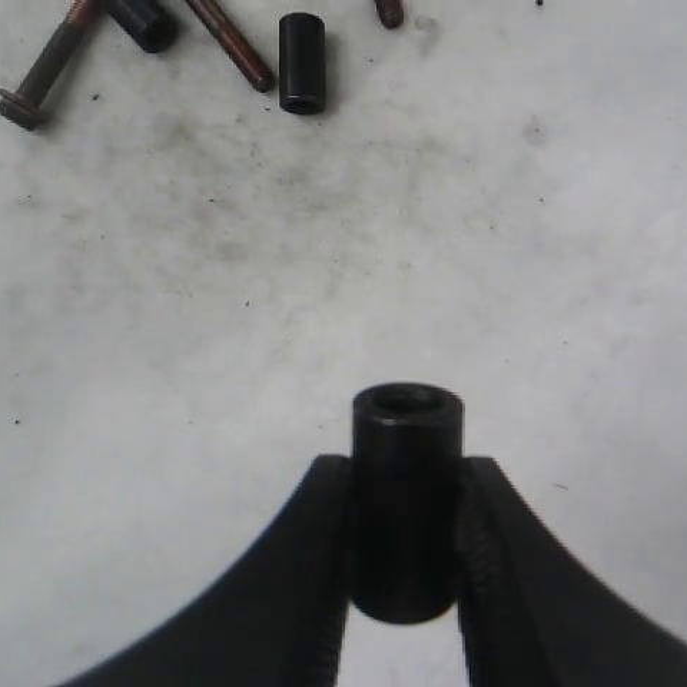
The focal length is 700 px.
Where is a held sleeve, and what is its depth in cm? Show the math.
Pixel: (404, 431)
Endpoints: (404, 623), (408, 383)
Span in the image = √((408 − 404)² + (623 − 383)²) = 240 px
Physical span ≈ 3.7 cm
Depth = focal length × physical span ÷ span in the image = 700 × 3.7 ÷ 240 = 10.8 cm
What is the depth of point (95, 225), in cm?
29.4
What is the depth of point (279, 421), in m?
0.271
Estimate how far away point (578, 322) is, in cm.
25.5
